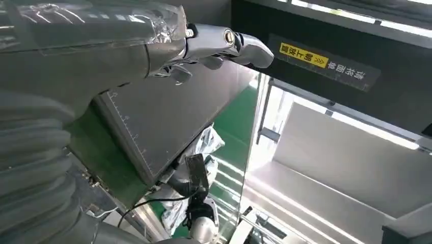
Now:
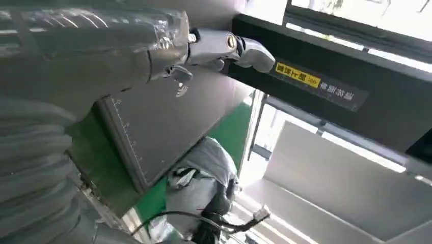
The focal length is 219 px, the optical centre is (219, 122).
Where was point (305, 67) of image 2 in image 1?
[312, 47]
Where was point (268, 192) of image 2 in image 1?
[277, 174]
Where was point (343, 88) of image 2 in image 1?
[353, 67]
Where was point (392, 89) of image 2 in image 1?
[407, 66]
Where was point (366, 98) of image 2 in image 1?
[378, 77]
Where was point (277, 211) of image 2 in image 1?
[287, 192]
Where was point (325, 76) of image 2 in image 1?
[334, 55]
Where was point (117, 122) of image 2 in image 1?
[115, 116]
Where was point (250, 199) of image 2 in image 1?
[260, 181]
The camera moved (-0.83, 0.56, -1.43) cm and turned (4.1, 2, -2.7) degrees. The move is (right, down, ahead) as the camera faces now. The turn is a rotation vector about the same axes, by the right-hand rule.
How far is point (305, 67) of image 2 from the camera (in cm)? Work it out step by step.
In image 1: (312, 47)
Lens distortion: small
Without the rotation = (312, 47) rotated by (-4.1, -2, 2.7) degrees = (304, 69)
Disparity in y = 69 − 67 = 2 px, too small to triangulate
Depth ≈ 40.6 cm
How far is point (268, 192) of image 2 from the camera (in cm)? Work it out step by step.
In image 1: (277, 174)
Lens distortion: small
Without the rotation = (277, 174) rotated by (-4.1, -2, 2.7) degrees = (267, 193)
Disparity in x = 267 − 268 = -1 px, too small to triangulate
Depth ≈ 359.6 cm
